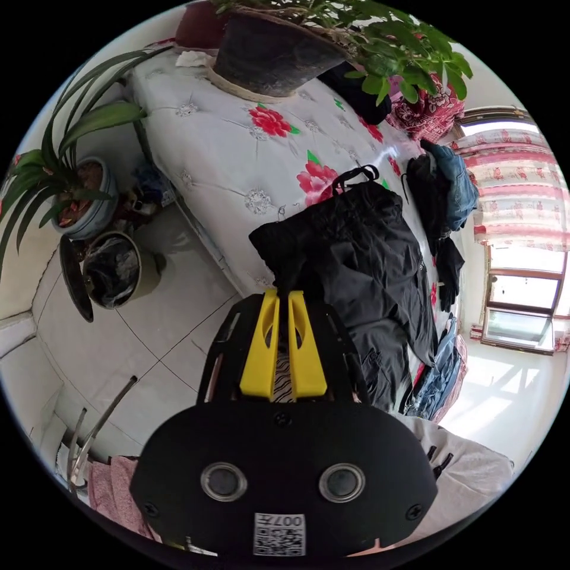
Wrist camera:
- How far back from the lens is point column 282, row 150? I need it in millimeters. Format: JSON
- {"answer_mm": 190}
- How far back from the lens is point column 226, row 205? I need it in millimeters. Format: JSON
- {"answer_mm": 172}
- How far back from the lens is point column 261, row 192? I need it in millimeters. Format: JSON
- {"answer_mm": 180}
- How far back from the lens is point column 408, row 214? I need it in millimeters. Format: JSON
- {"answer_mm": 391}
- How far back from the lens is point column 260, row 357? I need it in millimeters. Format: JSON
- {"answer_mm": 73}
